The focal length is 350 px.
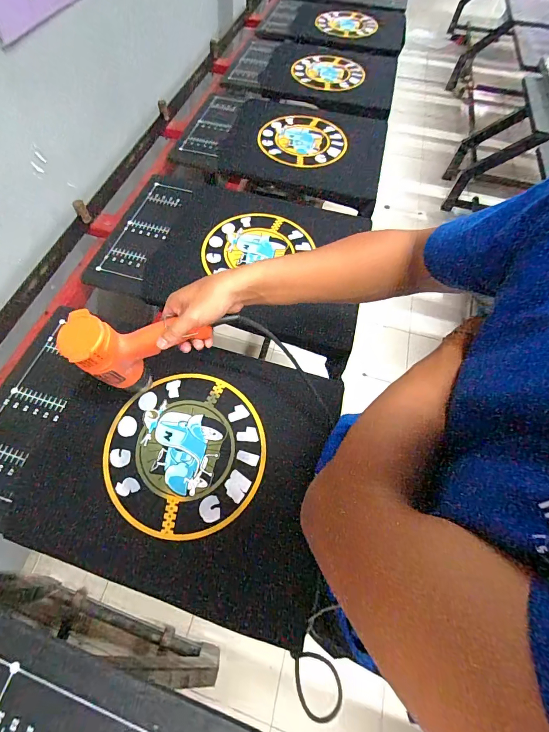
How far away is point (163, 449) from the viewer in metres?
0.575

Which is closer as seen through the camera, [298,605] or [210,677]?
[298,605]

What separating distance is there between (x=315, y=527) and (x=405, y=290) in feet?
1.078

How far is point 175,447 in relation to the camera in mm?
581

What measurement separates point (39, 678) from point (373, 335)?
70.98 inches

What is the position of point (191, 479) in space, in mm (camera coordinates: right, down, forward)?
(-139, 178, 562)

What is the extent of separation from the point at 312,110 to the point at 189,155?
475 mm

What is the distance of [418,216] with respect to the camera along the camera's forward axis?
8.255ft

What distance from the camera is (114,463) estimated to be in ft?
1.805

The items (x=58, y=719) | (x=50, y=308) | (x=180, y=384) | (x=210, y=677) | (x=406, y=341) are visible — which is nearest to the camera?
(x=58, y=719)

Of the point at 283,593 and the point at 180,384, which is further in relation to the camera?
the point at 180,384

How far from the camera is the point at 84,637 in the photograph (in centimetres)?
103.1

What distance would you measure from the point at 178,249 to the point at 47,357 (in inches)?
15.01

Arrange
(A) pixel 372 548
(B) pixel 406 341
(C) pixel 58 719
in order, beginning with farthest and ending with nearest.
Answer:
(B) pixel 406 341 → (C) pixel 58 719 → (A) pixel 372 548

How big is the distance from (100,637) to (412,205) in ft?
9.382

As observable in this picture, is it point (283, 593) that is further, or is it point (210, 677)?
point (210, 677)

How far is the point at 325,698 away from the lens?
1270mm

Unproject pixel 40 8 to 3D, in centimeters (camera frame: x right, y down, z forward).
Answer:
(-49.9, -76.7, 62.8)

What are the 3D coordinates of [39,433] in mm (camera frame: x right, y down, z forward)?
(-405, 112, 558)

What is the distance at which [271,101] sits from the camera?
1144mm

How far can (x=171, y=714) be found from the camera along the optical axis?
43.8 cm

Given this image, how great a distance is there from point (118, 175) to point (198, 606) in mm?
1064

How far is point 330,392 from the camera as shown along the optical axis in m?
0.659
